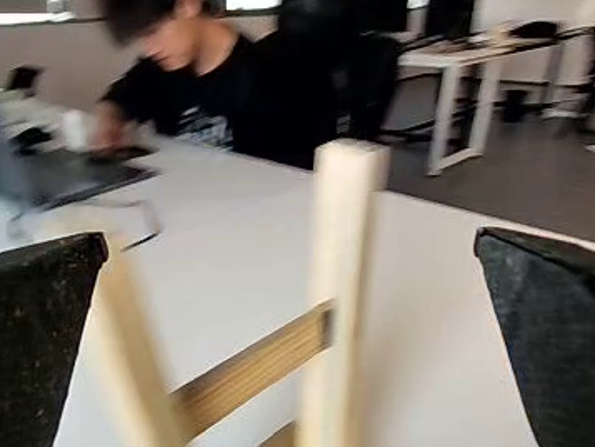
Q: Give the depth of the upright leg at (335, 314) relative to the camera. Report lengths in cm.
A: 27.1 centimeters
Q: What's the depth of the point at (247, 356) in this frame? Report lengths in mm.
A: 243 millimeters
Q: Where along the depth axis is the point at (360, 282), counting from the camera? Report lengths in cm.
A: 26.6 centimeters
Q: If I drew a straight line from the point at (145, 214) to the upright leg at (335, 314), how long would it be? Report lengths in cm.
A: 54.1 centimeters
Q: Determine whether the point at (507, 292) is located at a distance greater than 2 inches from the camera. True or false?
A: True
